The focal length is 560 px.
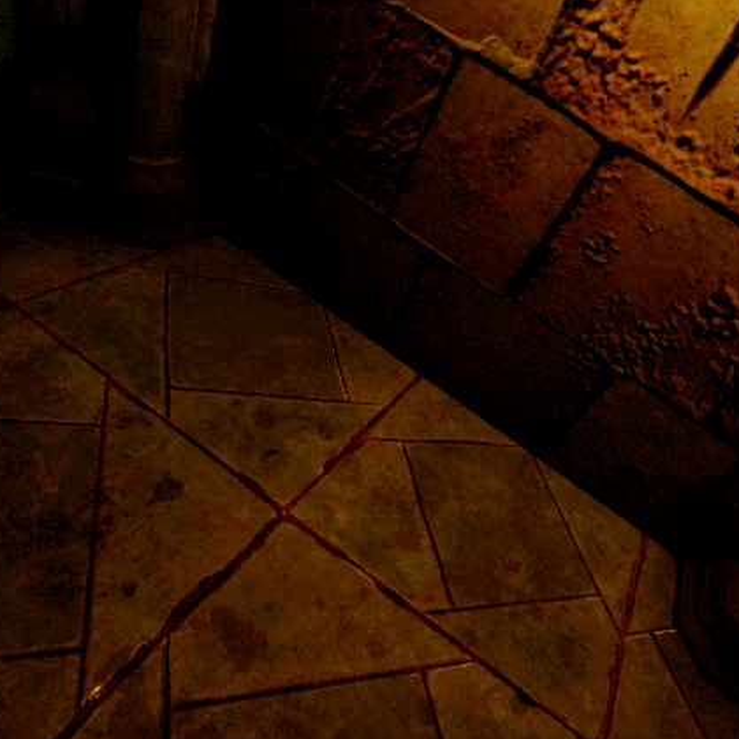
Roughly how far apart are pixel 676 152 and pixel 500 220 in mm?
578

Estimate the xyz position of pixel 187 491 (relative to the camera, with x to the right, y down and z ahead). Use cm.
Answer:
(-52, 36, 169)

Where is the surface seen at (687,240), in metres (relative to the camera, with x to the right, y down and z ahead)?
(0.98, -0.40, 1.65)

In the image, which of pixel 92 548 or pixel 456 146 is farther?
pixel 456 146

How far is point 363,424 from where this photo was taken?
2.11 m

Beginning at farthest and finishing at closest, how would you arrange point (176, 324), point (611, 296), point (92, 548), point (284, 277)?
point (284, 277)
point (176, 324)
point (611, 296)
point (92, 548)

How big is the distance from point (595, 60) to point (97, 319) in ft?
5.89

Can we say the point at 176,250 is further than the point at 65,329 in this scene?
Yes

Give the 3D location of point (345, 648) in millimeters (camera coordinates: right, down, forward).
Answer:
(-59, 754, 1504)

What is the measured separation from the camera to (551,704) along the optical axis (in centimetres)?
156

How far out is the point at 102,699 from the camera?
1.27 metres

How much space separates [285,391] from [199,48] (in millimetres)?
1357

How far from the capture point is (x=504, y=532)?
1.96m

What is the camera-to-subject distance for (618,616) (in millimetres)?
1854

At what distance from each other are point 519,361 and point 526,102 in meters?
0.90

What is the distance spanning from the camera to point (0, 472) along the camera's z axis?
1.57 metres

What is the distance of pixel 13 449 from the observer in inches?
64.0

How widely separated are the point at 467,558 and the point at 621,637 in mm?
596

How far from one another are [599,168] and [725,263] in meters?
0.48

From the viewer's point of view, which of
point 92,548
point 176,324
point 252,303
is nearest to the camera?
point 92,548

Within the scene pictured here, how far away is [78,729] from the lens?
122cm

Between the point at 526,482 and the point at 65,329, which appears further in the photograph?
the point at 526,482

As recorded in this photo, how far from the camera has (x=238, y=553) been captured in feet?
5.27
